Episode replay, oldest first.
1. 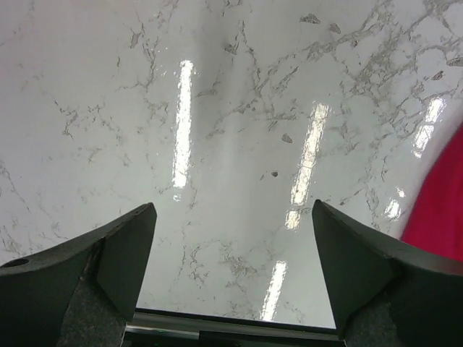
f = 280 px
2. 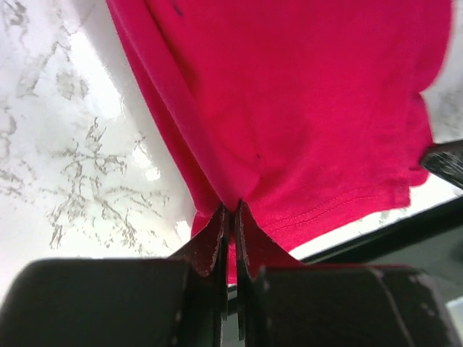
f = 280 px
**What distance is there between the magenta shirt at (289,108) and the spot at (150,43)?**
It comes to 0.07 metres.

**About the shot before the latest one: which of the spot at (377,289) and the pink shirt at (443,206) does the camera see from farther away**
The pink shirt at (443,206) is deeper.

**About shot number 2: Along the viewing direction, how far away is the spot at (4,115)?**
Around 0.13 metres.

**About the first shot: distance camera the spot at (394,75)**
I'd say 0.22 metres.

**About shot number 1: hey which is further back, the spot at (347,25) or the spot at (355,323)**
I think the spot at (347,25).

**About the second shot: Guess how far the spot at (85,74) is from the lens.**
Roughly 0.12 metres.

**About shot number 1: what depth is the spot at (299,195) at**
Estimated at 0.26 metres.

